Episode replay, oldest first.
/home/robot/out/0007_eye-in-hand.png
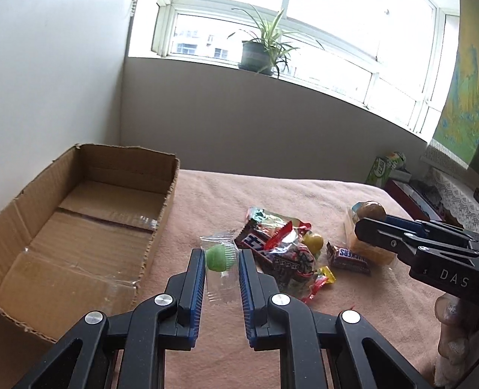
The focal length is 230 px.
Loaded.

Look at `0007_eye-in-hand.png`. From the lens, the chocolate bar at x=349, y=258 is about 28.2 cm away.
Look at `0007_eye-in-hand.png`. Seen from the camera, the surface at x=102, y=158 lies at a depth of 29.1 cm.
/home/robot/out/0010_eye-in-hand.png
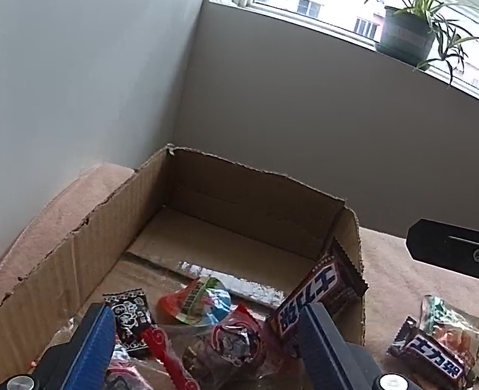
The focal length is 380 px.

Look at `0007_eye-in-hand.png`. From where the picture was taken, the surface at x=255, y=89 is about 72.9 cm away.
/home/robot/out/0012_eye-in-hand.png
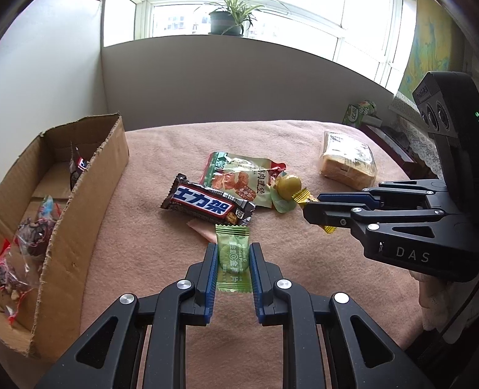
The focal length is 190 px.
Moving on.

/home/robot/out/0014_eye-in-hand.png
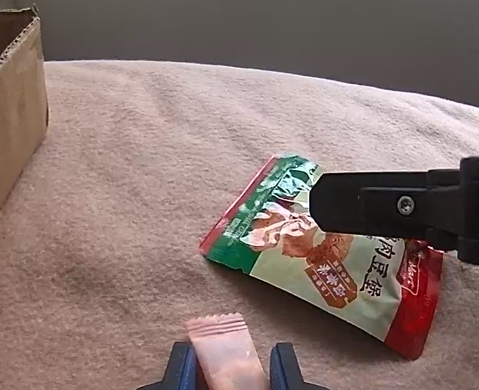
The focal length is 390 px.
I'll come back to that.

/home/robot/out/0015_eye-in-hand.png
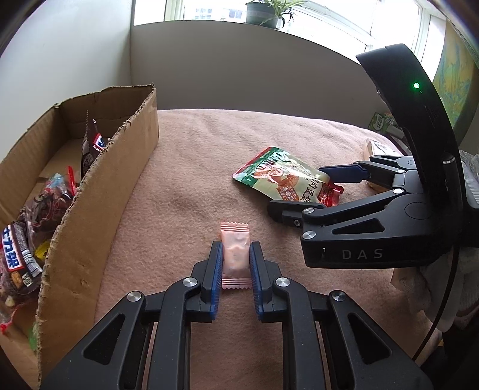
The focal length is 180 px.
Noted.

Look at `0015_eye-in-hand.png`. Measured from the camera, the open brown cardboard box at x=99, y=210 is 8.5 cm away.
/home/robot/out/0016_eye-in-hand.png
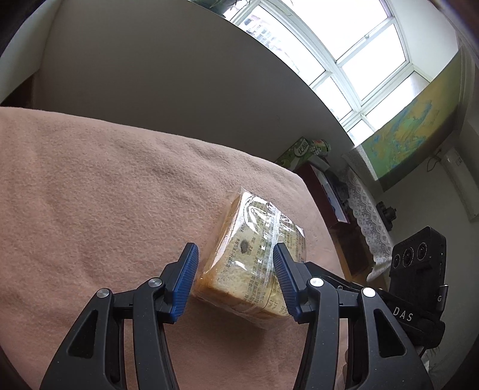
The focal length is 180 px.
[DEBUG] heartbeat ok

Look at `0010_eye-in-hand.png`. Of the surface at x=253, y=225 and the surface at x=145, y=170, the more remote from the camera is the surface at x=253, y=225.
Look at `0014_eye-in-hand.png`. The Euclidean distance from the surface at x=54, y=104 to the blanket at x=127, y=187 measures 8.4 cm.
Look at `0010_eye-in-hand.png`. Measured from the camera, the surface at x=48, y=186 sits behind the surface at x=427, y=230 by 12.7 cm.
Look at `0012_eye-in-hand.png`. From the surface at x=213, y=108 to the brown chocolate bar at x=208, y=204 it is 62.2 cm.
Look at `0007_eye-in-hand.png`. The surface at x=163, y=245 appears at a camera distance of 25.1 cm.
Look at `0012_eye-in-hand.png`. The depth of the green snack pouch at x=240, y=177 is 20.6 cm.
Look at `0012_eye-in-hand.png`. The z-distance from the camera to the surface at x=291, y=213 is 19.7 cm.
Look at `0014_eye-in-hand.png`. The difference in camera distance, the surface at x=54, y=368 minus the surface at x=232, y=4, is -50.2 cm.
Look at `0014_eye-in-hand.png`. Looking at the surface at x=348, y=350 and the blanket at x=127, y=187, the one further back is the blanket at x=127, y=187.
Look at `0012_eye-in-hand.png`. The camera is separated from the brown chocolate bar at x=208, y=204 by 16.8 cm.
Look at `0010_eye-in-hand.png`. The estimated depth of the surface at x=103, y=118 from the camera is 36.9 cm.
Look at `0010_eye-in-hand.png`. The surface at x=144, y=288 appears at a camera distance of 25.6 cm.
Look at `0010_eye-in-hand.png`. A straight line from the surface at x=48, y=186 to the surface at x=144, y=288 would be 11.7 cm long.
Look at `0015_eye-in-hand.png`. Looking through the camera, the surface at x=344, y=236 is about 7.6 cm away.
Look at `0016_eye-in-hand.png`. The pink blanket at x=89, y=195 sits 11.4 cm from the camera.
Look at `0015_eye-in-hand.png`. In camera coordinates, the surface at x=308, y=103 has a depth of 65.1 cm.
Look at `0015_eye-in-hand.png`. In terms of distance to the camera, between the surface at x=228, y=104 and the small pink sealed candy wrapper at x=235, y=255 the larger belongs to the surface at x=228, y=104.
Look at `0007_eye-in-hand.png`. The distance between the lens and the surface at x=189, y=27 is 115.9 cm.
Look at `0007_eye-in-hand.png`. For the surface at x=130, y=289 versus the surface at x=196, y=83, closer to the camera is the surface at x=130, y=289.
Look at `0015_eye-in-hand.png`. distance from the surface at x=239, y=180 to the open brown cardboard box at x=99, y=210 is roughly 11.6 cm
